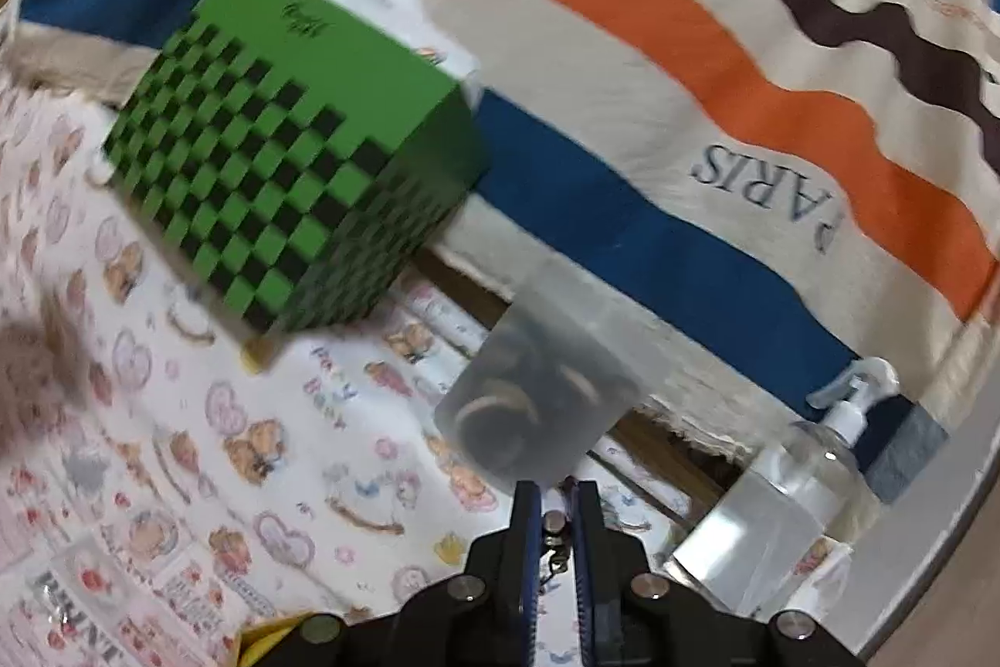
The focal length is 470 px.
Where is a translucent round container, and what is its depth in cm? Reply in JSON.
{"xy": [564, 361], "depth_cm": 22.3}
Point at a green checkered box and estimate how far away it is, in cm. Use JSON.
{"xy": [286, 144], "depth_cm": 15.6}
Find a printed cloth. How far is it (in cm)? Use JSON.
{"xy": [774, 85], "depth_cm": 27.8}
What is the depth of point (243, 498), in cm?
19.7
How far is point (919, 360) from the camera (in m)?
0.248
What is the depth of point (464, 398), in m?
0.233
